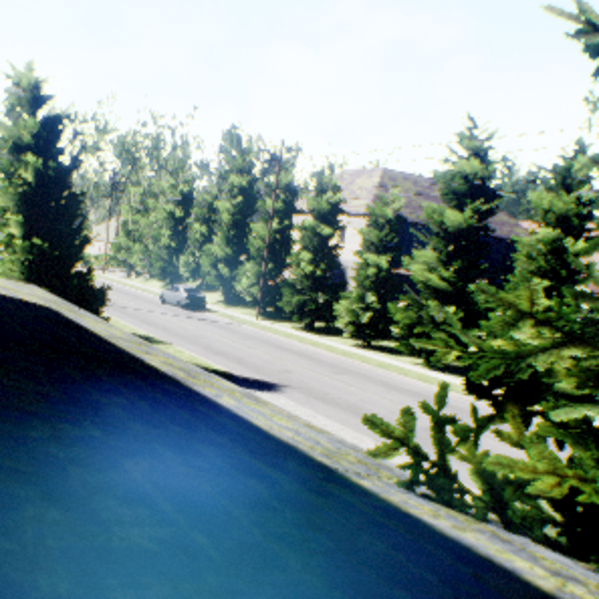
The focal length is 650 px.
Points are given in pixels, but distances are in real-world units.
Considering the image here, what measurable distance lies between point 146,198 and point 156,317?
29.7 m

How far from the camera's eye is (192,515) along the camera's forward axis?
2.64 meters

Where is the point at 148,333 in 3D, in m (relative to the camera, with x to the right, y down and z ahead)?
(-7.57, 1.77, 31.21)

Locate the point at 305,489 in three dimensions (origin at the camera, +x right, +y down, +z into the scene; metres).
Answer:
(0.02, 1.15, 3.85)

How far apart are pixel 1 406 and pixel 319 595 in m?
2.08

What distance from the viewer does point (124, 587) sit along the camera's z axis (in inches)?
75.1

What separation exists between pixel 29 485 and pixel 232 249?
49624mm

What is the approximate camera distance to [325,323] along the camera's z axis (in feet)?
143

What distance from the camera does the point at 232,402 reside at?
667cm

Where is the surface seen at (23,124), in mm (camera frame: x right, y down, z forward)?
(-10015, -6285, 22687)

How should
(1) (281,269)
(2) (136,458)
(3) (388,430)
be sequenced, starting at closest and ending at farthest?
(2) (136,458), (3) (388,430), (1) (281,269)

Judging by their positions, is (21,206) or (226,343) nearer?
(21,206)

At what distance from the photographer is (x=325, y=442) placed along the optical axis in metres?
5.99

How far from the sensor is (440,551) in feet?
11.4

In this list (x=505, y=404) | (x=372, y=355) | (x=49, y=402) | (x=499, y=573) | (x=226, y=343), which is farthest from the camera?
(x=372, y=355)

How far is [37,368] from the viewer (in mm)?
4853

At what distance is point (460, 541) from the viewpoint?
3.87 metres

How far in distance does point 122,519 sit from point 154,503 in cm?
32

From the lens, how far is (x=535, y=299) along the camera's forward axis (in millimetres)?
4753

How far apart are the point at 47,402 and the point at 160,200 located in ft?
208

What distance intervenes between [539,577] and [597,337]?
182cm

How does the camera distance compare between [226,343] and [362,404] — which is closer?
[362,404]

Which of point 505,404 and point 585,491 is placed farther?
point 505,404
